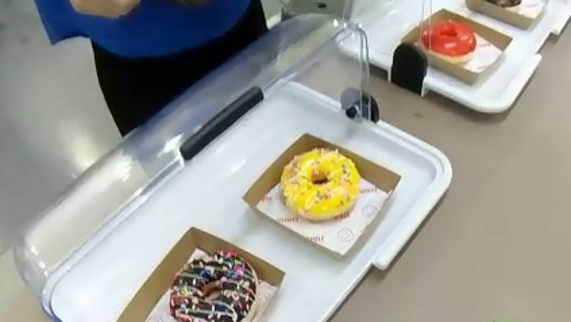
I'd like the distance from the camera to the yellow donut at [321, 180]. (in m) 0.59m, roughly.
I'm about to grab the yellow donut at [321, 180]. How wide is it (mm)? I'd say 91mm.
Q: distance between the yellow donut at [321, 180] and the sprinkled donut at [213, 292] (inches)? ~8in
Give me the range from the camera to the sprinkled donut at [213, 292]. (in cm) Its depth is about 47cm.
